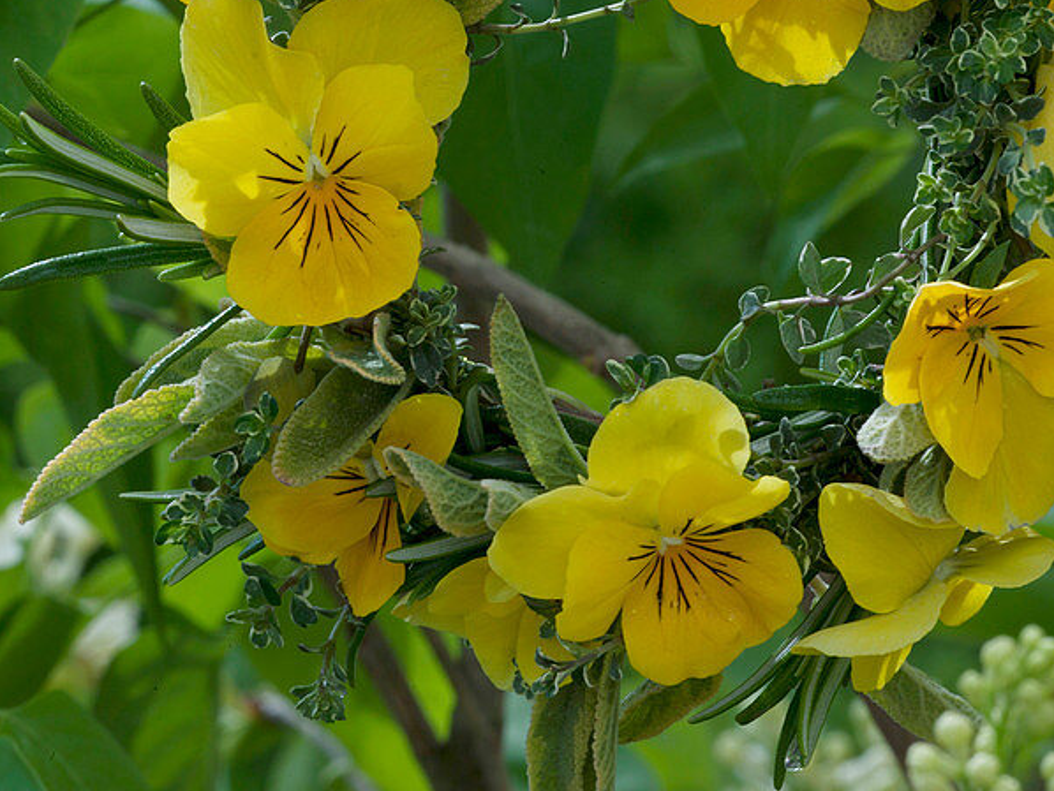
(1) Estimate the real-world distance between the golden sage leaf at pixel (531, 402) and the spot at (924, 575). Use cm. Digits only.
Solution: 6.1
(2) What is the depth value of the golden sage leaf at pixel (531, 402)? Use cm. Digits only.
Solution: 38.1
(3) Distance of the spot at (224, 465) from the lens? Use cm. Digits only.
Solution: 38.2
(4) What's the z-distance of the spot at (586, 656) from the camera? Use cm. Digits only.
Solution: 38.5
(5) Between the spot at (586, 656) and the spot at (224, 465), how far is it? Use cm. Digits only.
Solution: 5.8
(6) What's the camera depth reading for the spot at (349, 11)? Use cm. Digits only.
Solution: 37.3
